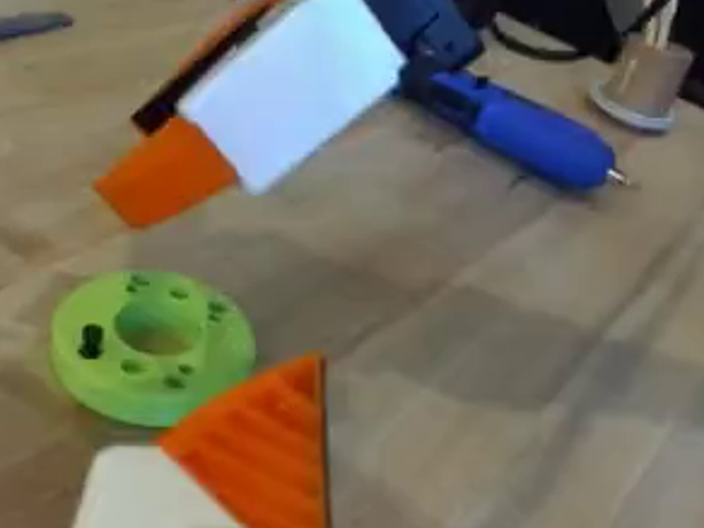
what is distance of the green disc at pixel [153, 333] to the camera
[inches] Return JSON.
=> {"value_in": 15.9}
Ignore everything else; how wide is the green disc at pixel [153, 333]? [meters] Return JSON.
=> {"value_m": 0.086}
